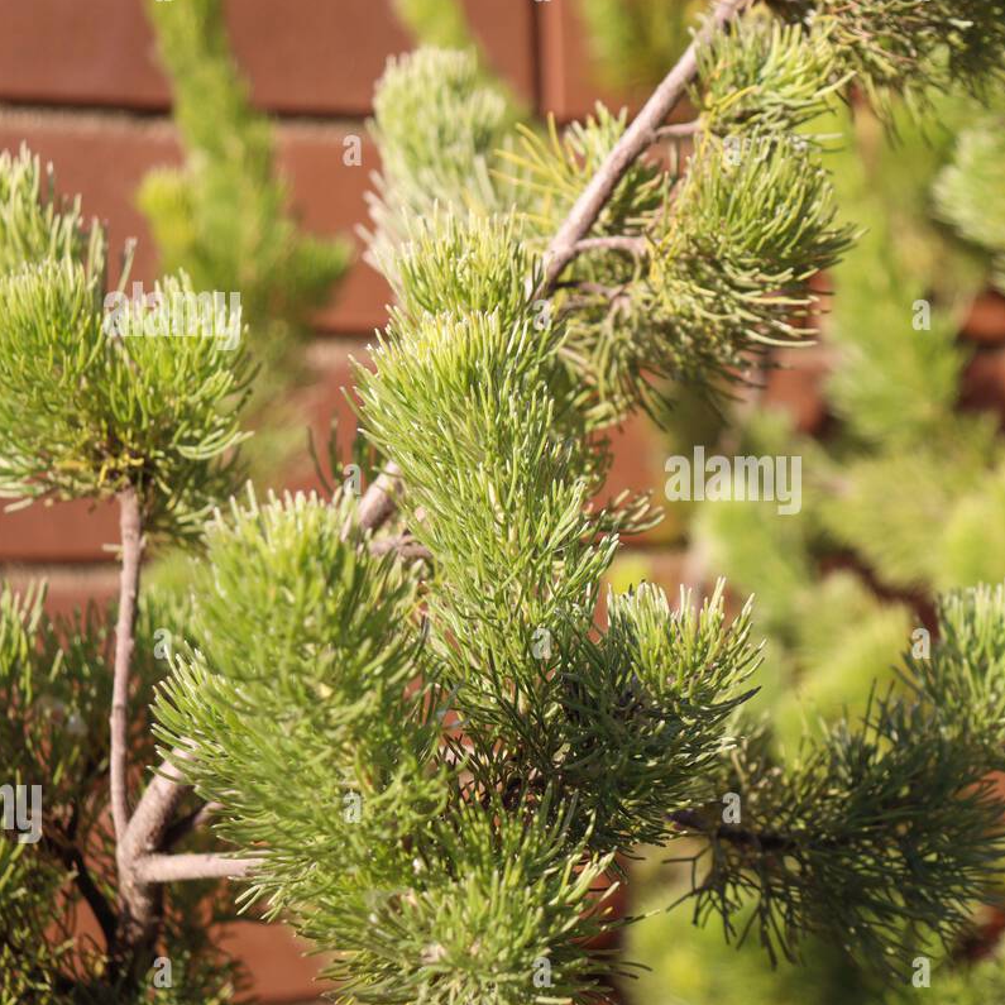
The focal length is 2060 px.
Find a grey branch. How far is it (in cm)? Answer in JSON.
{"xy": [124, 655], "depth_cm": 56.0}
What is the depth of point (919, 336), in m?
0.864
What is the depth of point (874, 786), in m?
0.580
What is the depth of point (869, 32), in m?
0.562
